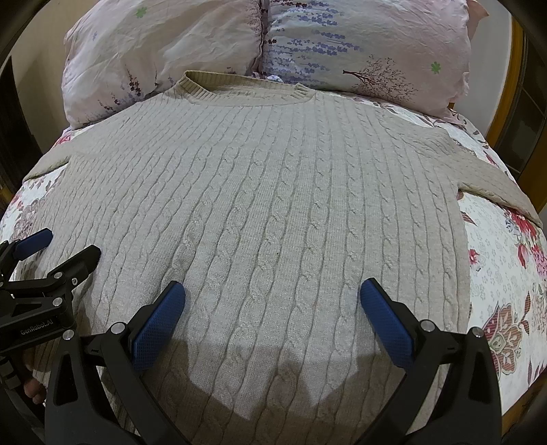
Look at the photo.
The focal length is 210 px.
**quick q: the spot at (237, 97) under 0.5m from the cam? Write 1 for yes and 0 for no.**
1

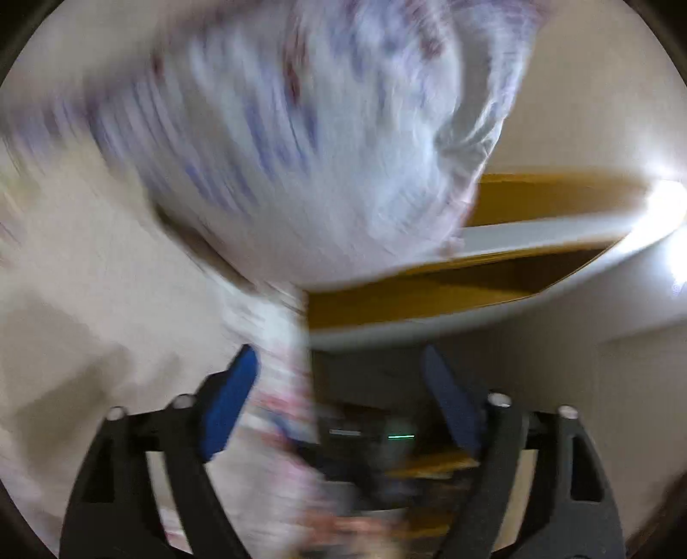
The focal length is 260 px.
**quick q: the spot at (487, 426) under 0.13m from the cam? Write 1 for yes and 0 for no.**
1

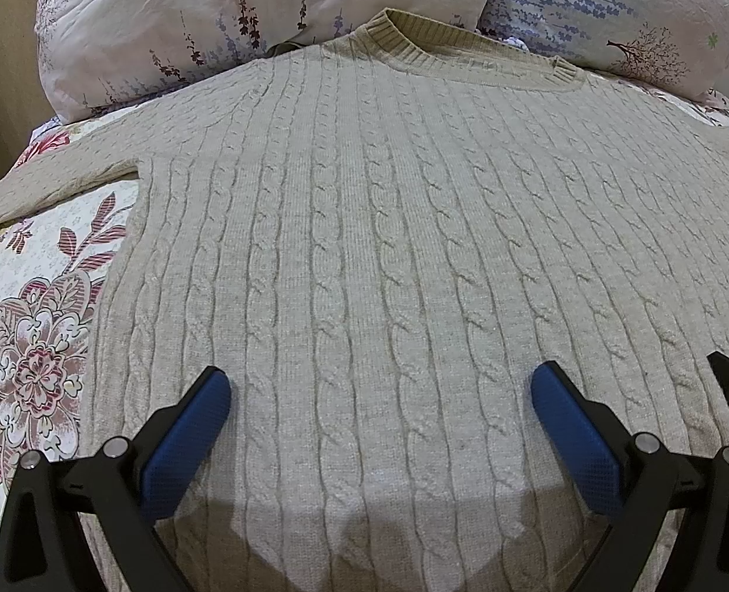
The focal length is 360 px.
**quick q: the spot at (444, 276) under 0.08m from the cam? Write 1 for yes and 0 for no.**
0

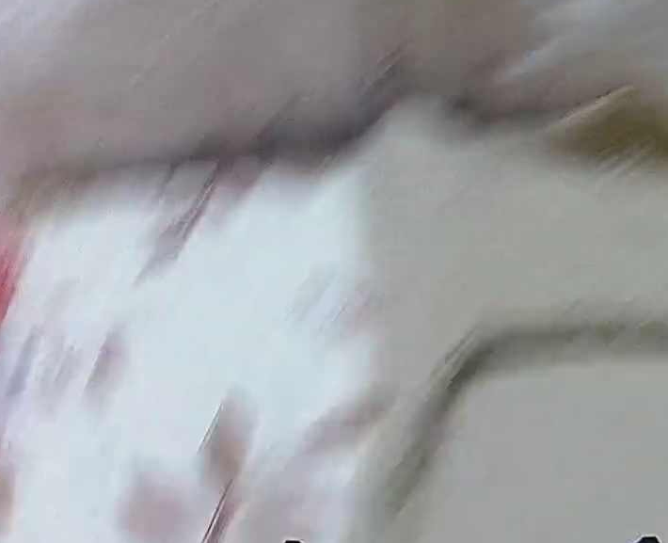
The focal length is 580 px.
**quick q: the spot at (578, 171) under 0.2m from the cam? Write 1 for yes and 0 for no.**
0

